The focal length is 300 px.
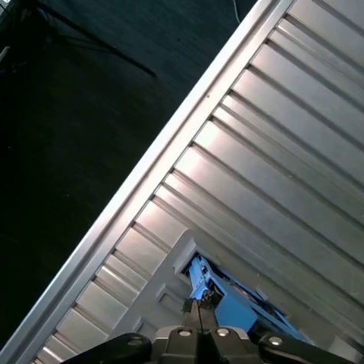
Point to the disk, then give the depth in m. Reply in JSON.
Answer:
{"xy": [230, 304], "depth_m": 0.200}

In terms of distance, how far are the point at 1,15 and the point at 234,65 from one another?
41.51 inches

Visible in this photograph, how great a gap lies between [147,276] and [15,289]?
1020 millimetres

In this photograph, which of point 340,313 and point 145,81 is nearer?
point 340,313

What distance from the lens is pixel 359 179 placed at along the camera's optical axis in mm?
359

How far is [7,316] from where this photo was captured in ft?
3.668

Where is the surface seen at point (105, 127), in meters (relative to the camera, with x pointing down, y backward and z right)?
(-0.208, -1.148, -0.295)

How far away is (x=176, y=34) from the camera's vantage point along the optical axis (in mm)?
1171

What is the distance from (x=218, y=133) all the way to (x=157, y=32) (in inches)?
38.60

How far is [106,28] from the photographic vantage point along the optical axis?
46.37 inches

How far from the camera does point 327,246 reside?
357mm

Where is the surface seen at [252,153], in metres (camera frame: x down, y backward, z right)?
(-0.034, -0.359, 0.083)

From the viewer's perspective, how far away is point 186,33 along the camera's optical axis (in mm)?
1170

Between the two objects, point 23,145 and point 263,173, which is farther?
point 23,145

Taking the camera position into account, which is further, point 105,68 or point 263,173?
point 105,68

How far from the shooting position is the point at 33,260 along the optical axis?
1.127 meters

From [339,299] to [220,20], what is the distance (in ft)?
3.688

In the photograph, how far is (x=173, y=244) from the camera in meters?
0.353
